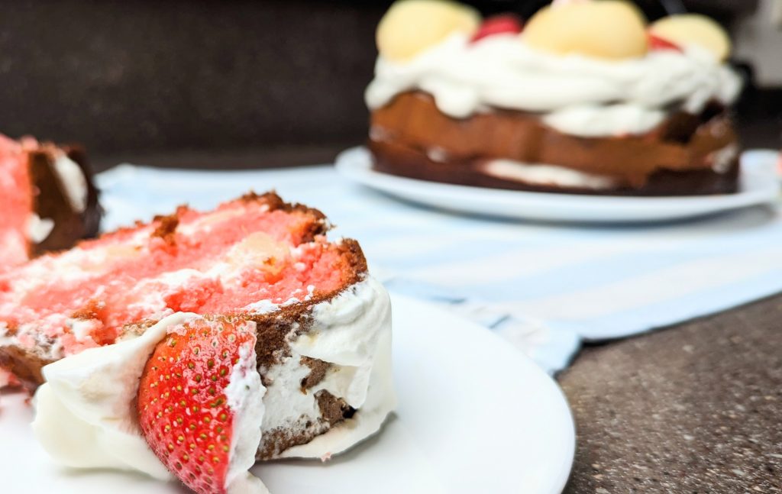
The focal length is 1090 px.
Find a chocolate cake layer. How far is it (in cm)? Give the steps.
Pixel: (535, 141)
Endpoints: (369, 138), (736, 160)
Size in the image = sqrt((736 - 369)^2 + (160 - 138)^2) = 368 px
Real size: about 19.5 cm
Distance from the camera = focal length * real size / size in the image = 1090 * 19.5 / 368 = 57.8 cm
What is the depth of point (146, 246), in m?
0.390
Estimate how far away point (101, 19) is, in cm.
70.8
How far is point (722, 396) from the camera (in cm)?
38.9
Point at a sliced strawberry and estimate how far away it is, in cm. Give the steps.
Pixel: (498, 27)
Endpoints: (473, 35), (521, 20)
Size in the image = sqrt((521 - 473)^2 + (35 - 20)^2) = 50 px
Real size: about 2.8 cm
Distance from the camera = focal length * real size / size in the image = 1090 * 2.8 / 50 = 61.0 cm
